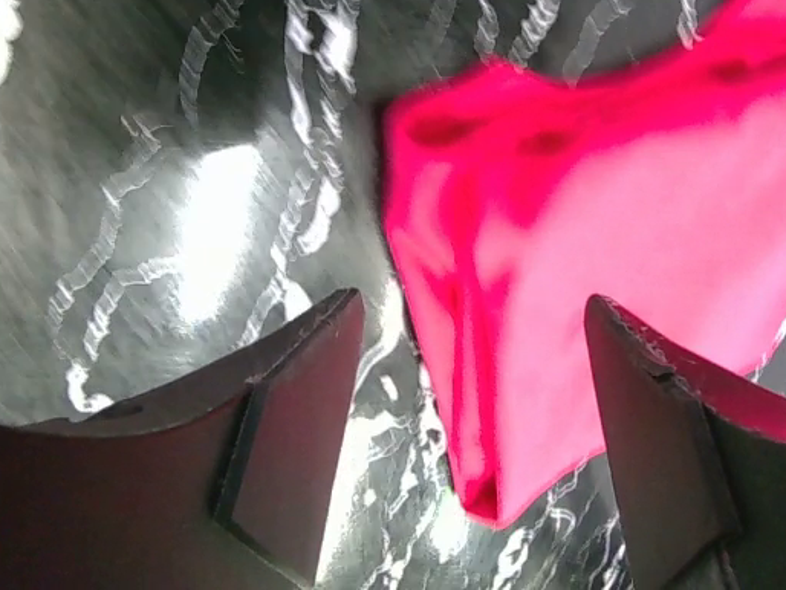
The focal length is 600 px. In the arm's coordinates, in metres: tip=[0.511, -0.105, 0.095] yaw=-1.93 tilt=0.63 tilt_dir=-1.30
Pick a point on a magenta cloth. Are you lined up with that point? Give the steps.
Magenta cloth: at (673, 185)
Spot straight below the gripper: (356, 183)
Error right in the image ≈ 0.118 m
Error up in the image ≈ -0.011 m
Image right, in the arm's axes = (cos(yaw), sin(yaw)) = (cos(-1.93), sin(-1.93)) = (-0.352, -0.936)
Image up, in the arm's axes = (-sin(yaw), cos(yaw)) = (0.936, -0.352)
Move = error right * image right + error up * image up = 0.118 * (-0.352, -0.936) + (-0.011) * (0.936, -0.352) = (-0.052, -0.107) m
Goal = tip + move = (0.511, -0.105) + (-0.052, -0.107) = (0.459, -0.212) m
Distance to move = sqrt((-0.052)^2 + (-0.107)^2) = 0.119 m
Lined up (within 0.02 m)? 0.119 >= 0.02, so no
